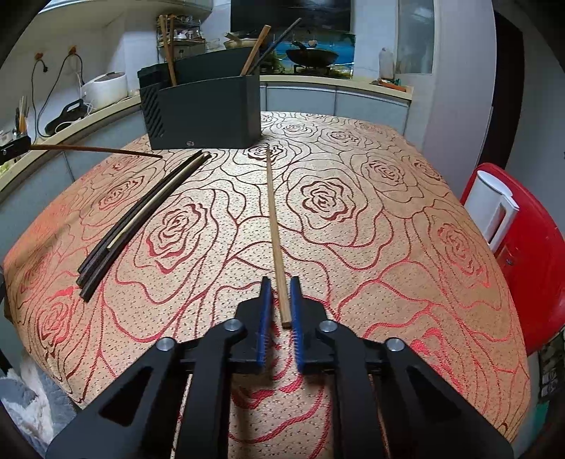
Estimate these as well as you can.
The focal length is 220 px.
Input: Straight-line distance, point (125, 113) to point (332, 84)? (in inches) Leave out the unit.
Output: 38.3
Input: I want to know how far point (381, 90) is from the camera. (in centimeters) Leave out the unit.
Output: 82.3
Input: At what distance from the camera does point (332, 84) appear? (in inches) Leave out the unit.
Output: 34.7
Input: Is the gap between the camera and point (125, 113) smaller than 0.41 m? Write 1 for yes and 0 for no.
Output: 0
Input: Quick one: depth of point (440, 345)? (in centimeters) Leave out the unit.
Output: 9.5
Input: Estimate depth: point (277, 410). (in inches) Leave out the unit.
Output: 3.1
